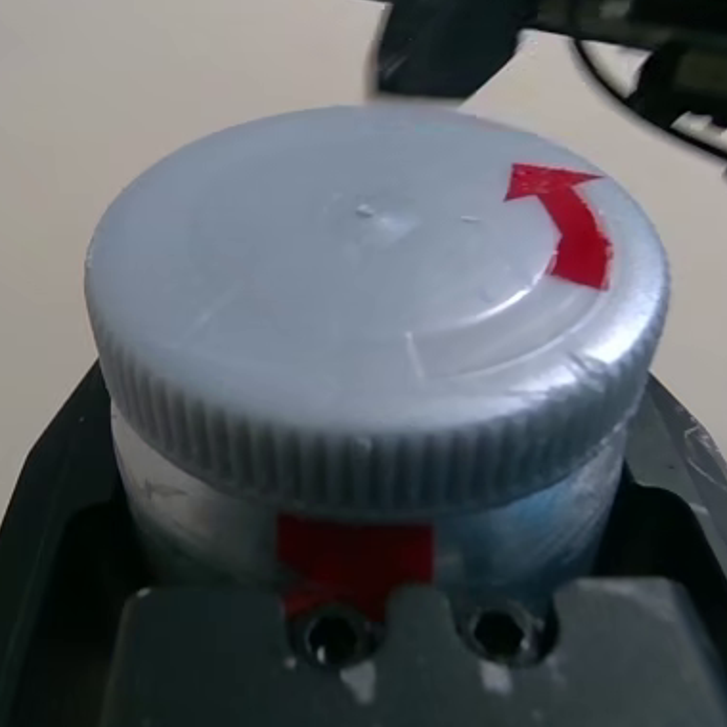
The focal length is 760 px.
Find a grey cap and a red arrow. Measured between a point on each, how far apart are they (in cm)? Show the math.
Grey cap: pixel (366, 312), depth ≈ 6.5 cm
Red arrow: pixel (584, 247), depth ≈ 7.2 cm
Difference in the image plane ≈ 2.2 cm
Depth difference = 7.2 - 6.5 = 0.7 cm
Total distance = √(difference in the image plane² + depth difference²) = √(2.2² + 0.7²) = 2.3 cm
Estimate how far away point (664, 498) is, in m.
0.075
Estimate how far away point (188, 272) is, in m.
0.071
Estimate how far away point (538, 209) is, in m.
0.076
